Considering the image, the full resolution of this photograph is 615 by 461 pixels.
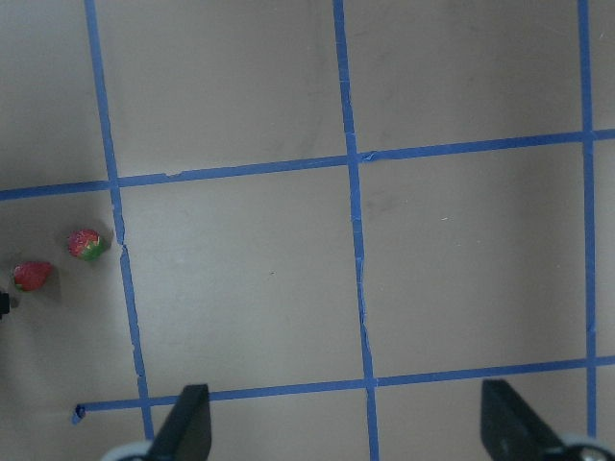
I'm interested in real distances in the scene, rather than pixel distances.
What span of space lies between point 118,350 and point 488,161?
43.4 cm

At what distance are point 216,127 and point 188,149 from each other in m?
0.036

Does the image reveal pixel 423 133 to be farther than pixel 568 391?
No

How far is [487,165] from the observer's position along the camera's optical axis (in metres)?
0.449

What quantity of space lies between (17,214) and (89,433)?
0.253m

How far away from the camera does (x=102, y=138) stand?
445mm

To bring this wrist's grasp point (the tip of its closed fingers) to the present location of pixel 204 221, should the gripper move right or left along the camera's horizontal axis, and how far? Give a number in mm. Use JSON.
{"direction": "left", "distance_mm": 119}

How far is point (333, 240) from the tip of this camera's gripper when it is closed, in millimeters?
304

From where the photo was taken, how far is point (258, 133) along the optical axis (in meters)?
0.445

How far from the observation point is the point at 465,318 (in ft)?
1.552

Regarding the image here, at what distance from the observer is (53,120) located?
44.2 centimetres

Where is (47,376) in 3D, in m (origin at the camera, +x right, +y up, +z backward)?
(-0.285, -0.158, -0.486)

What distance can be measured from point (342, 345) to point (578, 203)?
0.284 m

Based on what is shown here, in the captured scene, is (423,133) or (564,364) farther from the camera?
(564,364)

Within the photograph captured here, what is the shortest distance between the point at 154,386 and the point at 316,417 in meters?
0.181

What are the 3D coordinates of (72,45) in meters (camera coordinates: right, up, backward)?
(-0.229, 0.180, -0.431)

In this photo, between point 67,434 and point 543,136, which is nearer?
point 543,136

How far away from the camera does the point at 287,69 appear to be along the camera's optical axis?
1.427ft

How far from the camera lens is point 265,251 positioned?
0.463 m

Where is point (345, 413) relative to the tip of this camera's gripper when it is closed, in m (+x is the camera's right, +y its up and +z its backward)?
(0.028, -0.142, -0.330)

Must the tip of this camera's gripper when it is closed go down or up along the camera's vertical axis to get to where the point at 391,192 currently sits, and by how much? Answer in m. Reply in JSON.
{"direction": "up", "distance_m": 0.097}

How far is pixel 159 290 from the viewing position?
1.541ft

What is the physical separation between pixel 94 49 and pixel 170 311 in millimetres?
272

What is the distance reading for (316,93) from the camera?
0.439m

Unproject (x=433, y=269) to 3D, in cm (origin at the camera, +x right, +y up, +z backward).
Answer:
(13.0, -3.9, -46.5)
